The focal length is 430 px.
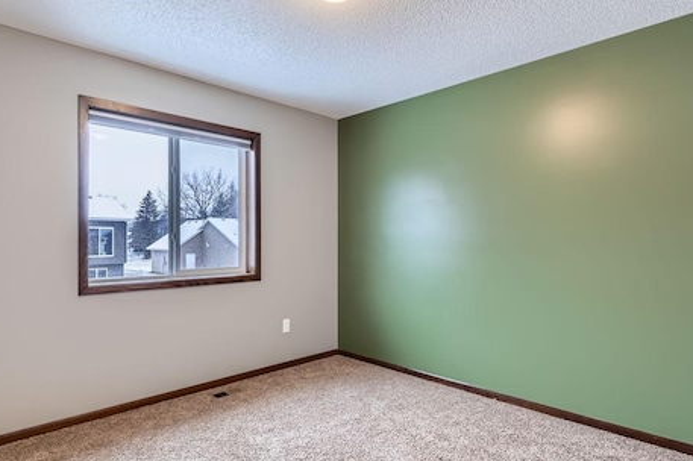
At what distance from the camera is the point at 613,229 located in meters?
2.79

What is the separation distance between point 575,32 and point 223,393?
10.5 feet

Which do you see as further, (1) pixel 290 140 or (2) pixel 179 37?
(1) pixel 290 140

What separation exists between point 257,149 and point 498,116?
1829 millimetres

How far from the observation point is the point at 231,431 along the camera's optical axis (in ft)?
7.99

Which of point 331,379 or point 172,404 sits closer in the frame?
point 172,404

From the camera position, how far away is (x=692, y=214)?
2.55 meters

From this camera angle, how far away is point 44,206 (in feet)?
7.63

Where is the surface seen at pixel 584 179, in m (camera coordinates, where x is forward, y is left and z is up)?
(2.90, -1.44, 0.30)

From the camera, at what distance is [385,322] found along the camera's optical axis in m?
3.87

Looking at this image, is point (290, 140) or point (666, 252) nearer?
point (666, 252)

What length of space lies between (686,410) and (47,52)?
4.08 m

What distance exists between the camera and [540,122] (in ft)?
10.1

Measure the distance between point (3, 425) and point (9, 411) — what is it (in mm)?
73

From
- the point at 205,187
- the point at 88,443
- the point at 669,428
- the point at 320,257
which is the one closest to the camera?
the point at 88,443

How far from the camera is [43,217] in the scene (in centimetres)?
232

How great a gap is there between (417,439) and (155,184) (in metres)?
2.40

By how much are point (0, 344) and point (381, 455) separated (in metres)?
2.14

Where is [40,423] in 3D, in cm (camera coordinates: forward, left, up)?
(225, 177, -112)

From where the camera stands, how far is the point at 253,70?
302 centimetres

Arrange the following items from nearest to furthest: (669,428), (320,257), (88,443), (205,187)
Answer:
(88,443)
(669,428)
(205,187)
(320,257)

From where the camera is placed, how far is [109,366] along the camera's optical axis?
258 centimetres

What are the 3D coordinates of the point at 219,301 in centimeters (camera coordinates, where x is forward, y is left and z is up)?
(325, 100, -55)
